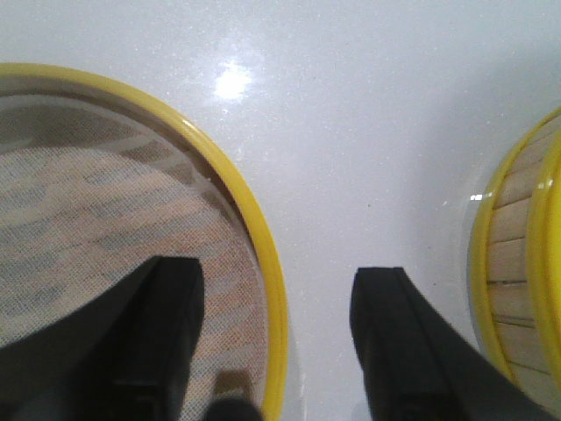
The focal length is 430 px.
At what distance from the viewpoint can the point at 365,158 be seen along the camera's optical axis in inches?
9.27

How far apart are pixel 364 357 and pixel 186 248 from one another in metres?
0.12

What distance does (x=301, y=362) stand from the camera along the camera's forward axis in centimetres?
21.3

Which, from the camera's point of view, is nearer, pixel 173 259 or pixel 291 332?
pixel 173 259

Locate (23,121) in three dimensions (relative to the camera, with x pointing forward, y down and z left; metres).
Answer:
(0.200, -0.032, 0.119)

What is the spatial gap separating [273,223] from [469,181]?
0.11m

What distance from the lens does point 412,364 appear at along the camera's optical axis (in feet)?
0.26

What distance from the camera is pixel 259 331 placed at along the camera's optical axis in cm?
19.1

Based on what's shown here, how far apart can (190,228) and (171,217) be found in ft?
0.03

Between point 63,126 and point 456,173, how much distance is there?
0.657 ft

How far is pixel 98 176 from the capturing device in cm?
20.5

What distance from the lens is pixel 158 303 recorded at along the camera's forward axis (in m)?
0.10

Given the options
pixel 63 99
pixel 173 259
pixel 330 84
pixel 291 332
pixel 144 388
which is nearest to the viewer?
pixel 144 388

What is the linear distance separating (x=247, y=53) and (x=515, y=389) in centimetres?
21.8

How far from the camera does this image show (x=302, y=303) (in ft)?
0.72

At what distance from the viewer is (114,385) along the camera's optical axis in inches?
2.91

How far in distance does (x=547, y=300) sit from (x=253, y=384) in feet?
0.40

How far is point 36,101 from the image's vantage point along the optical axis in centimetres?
19.4

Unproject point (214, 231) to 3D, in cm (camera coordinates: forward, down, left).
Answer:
(20.1, 1.9, 3.1)

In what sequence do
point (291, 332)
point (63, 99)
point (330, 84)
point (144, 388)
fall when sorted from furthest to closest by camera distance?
point (330, 84) > point (291, 332) > point (63, 99) > point (144, 388)

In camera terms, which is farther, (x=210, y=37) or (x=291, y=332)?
(x=210, y=37)

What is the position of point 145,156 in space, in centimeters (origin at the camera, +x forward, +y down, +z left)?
(20.4, -1.6, 6.5)
